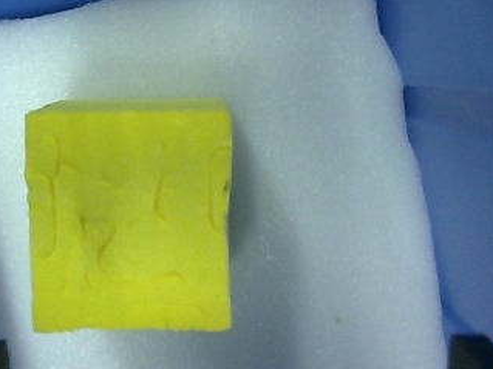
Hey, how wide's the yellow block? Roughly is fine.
~6 centimetres.
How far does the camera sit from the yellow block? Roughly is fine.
~20 centimetres.
